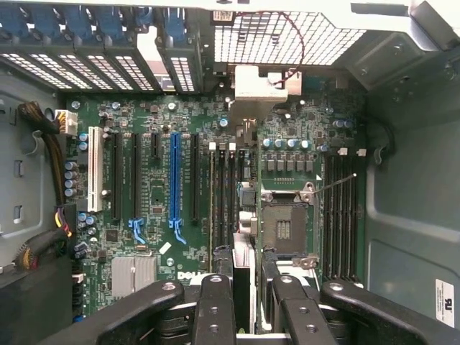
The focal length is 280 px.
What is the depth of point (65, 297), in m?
0.26
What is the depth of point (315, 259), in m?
0.30
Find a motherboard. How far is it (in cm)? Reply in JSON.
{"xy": [165, 181], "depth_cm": 30.0}
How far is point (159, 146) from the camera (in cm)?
29.2
